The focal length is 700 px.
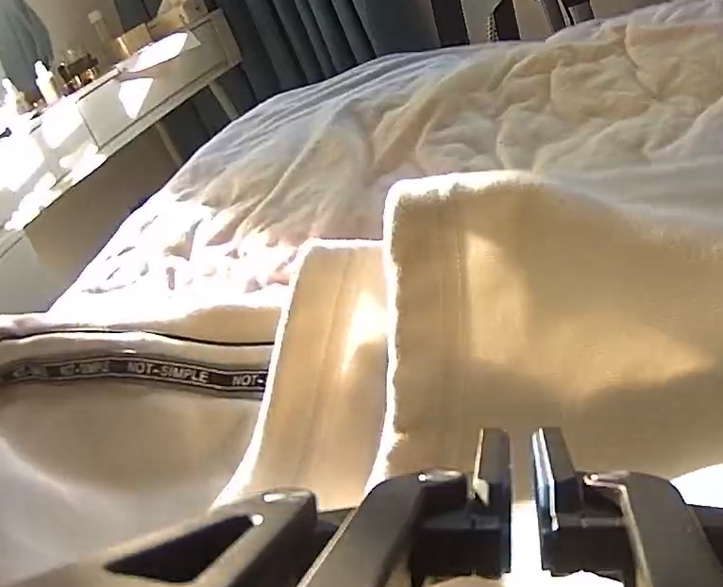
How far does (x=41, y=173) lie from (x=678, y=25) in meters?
1.24

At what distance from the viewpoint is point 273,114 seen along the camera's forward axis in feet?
2.31

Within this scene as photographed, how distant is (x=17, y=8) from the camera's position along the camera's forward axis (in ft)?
5.24

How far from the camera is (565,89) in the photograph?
0.49 m

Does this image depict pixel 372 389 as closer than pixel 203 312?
Yes

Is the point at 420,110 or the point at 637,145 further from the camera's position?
the point at 420,110

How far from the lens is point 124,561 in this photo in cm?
7.2

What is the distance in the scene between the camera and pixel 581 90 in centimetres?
47.9

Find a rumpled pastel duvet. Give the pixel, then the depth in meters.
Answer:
(690, 90), 0.414 meters

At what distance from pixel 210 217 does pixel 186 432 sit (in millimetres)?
272

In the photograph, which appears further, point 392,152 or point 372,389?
point 392,152

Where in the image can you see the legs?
(690, 297)

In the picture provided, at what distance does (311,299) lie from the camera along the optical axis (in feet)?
0.94

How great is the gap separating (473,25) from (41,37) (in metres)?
1.27

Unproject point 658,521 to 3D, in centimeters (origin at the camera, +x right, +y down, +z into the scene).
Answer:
(3.4, 2.8, 7.6)

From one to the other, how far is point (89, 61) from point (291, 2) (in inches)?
21.91

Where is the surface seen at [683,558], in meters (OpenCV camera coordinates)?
(0.033, 0.029, 0.066)

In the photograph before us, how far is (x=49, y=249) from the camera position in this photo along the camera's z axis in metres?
1.73

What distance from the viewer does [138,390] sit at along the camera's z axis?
333 mm
